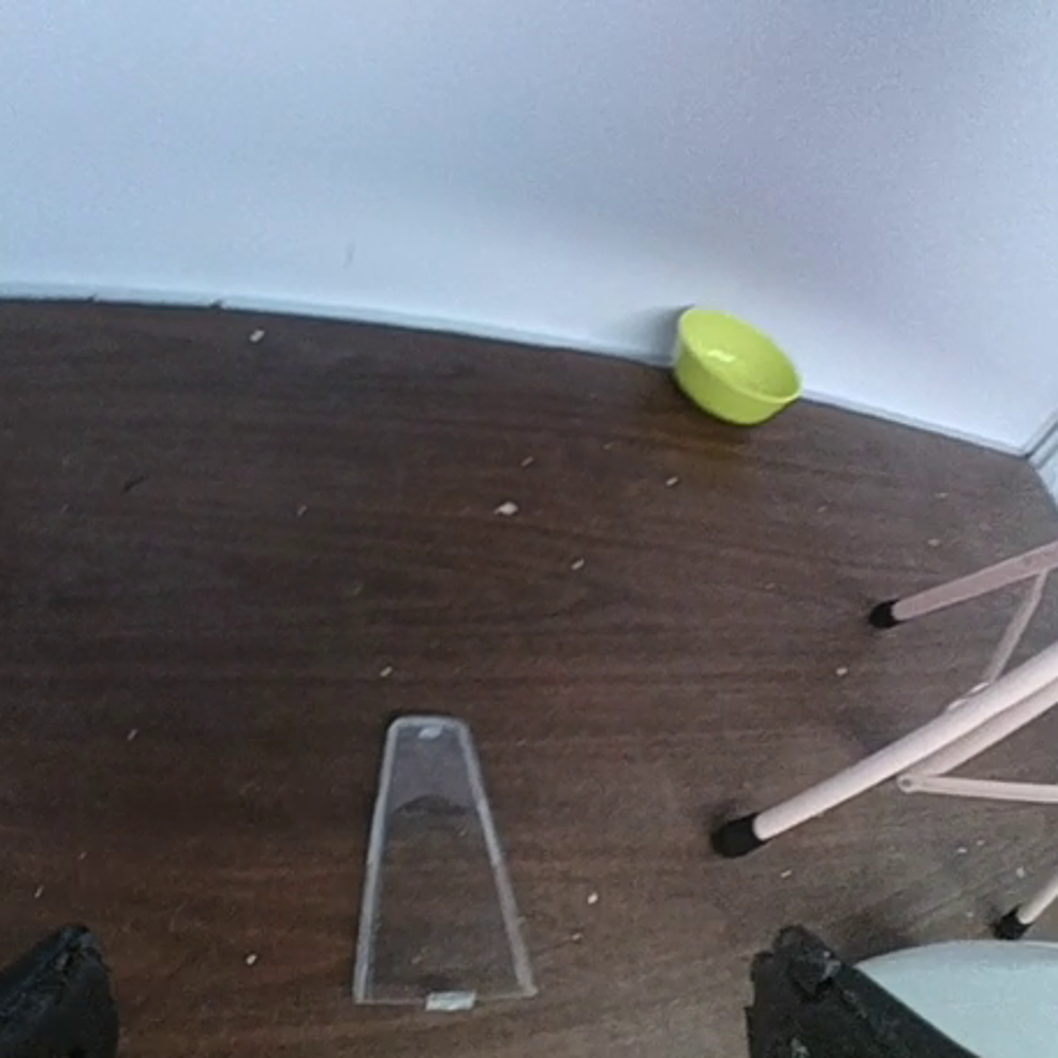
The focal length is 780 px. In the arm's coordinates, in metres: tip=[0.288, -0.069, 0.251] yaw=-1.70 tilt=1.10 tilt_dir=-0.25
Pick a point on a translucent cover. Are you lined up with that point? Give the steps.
Translucent cover: pixel (438, 920)
Spot straight below the gripper: (292, 1055)
Error right in the picture ≈ 0.061 m
Error up in the picture ≈ 0.065 m
Picture right, in the arm's axes = (cos(yaw), sin(yaw)) = (cos(-1.70), sin(-1.70)) = (-0.129, -0.992)
Picture up, in the arm's axes = (-sin(yaw), cos(yaw)) = (0.992, -0.129)
Move = error right × picture right + error up × picture up = 0.061 × (-0.129, -0.992) + 0.065 × (0.992, -0.129) = (0.057, -0.069) m
New position = tip + move = (0.288, -0.069) + (0.057, -0.069) = (0.345, -0.138) m
Length of the move = √(0.057² + (-0.069)²) = 0.089 m
Lined up (within 0.02 m)? 0.089 ≥ 0.02, so no
